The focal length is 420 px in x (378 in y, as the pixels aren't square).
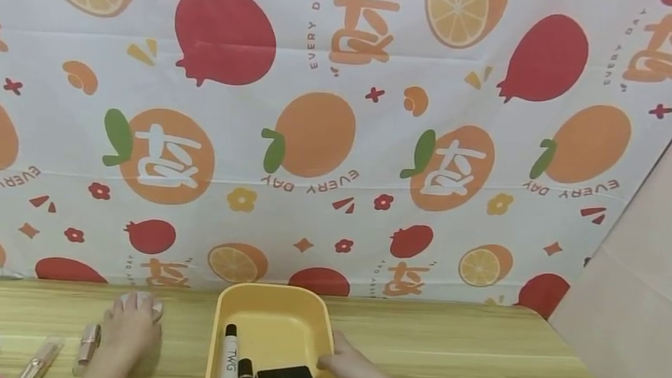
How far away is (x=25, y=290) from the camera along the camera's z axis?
0.578 meters

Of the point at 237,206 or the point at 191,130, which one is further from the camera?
the point at 237,206

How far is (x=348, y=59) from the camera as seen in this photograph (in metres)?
0.513

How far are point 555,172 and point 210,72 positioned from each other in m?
0.551

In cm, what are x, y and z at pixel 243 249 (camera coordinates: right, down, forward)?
(-14.7, 10.6, 64.5)

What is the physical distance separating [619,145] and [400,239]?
0.353m

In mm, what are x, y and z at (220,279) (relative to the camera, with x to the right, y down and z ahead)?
(-193, 168, 674)

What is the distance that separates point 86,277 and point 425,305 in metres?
0.599

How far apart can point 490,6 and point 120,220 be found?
565 mm

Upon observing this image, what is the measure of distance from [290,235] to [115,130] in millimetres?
303

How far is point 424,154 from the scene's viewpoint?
0.624m

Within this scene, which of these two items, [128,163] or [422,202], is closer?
[128,163]

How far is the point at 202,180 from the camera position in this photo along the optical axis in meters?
0.564

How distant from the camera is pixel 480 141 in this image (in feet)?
2.113

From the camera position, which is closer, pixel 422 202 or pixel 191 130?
pixel 191 130

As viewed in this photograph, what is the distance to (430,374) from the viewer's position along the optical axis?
25.68 inches

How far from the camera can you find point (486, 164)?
2.215ft

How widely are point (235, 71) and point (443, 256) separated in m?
0.497

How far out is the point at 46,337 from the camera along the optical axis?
1.651 ft

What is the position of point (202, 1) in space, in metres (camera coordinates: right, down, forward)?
(-0.142, -0.221, 0.439)

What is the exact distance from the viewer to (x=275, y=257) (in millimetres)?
668
